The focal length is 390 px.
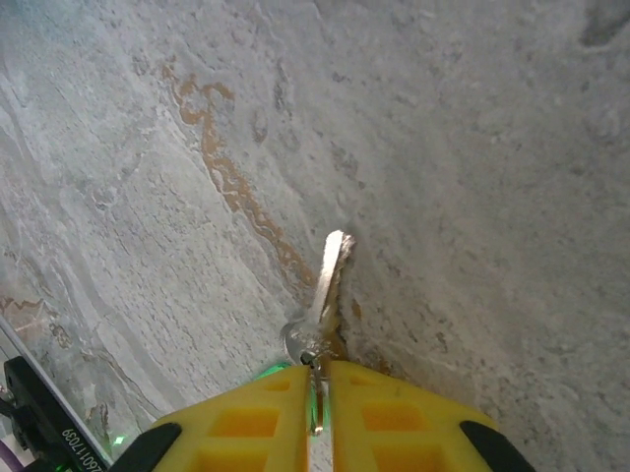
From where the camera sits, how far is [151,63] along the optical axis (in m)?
0.105

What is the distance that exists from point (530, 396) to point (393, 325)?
2.8 cm

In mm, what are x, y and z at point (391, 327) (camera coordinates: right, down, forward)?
(16, 20, 83)

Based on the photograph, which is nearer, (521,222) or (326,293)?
(521,222)

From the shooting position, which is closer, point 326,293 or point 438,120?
point 438,120

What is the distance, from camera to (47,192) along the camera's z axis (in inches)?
6.63

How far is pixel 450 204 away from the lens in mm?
68

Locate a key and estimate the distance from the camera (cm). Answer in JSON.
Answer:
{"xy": [329, 269], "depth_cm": 8.7}

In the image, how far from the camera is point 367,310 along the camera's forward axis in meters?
0.085

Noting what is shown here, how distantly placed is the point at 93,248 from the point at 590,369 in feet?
0.550

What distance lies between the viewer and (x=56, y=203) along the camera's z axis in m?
0.166

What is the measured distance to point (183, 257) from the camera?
0.121m

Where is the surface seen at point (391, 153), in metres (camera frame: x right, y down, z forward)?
(0.014, -0.016, 0.072)

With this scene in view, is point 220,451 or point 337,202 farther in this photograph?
point 337,202

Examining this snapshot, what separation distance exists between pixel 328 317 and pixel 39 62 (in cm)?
14.4

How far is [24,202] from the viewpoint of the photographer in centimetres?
18.9

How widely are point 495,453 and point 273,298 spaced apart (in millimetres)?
62

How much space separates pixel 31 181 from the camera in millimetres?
177
